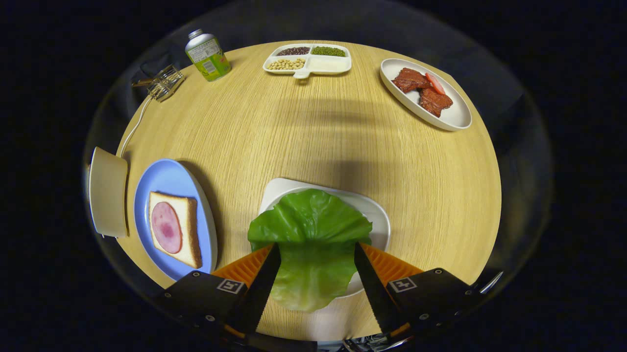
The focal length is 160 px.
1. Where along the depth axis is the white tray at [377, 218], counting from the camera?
16.1 centimeters.
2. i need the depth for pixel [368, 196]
17.2 centimeters.
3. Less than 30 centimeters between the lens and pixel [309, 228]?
Yes.
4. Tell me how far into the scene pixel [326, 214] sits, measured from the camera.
14.4 centimeters.
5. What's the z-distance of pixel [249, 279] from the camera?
7.7 centimeters.
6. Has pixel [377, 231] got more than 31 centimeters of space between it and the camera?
No.
